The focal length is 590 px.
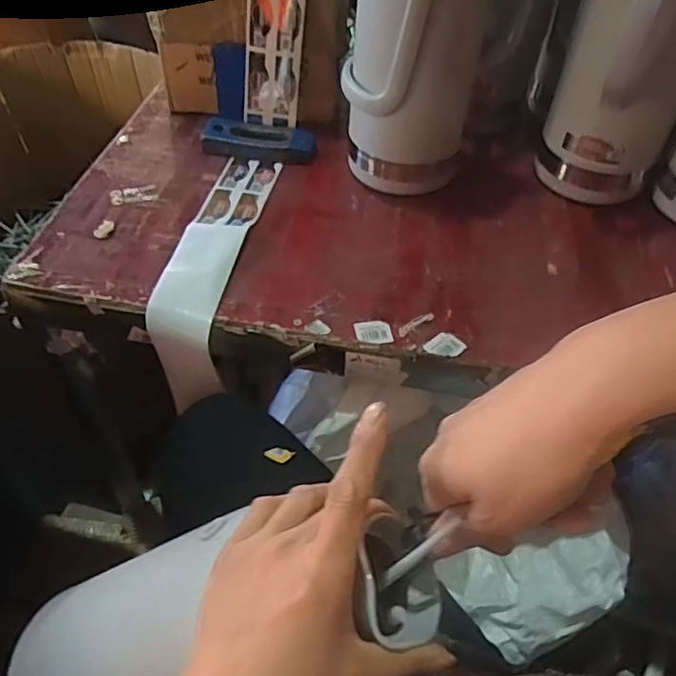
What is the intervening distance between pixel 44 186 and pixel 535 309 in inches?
45.02

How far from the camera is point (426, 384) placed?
572 mm

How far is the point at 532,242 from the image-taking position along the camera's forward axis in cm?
64.8

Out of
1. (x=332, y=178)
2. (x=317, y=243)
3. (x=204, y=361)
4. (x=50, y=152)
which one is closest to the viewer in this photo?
(x=204, y=361)

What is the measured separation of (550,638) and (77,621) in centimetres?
45.0

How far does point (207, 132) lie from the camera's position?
0.74 m

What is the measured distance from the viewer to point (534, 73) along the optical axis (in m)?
0.80

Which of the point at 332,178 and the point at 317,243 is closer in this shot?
the point at 317,243

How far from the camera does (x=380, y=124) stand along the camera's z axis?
649 mm

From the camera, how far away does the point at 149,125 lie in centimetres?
78.2

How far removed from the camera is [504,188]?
71.9 cm

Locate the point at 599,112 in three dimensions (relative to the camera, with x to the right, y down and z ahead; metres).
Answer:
(0.276, -0.238, 0.625)

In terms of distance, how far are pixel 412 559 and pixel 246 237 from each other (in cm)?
42.1

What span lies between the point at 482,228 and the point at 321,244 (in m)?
0.18

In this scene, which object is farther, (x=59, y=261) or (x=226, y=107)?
(x=226, y=107)

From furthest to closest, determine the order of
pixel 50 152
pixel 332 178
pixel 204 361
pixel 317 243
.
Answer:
pixel 50 152
pixel 332 178
pixel 317 243
pixel 204 361

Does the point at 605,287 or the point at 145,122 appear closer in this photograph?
the point at 605,287

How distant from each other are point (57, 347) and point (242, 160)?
310 millimetres

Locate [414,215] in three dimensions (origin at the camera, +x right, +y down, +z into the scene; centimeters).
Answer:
(8.7, -13.9, 67.2)

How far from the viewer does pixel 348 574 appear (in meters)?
0.26

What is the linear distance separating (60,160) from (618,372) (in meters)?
1.35

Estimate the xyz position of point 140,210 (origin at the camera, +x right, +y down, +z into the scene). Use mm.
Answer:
(-222, -143, 663)

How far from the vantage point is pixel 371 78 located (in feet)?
2.04
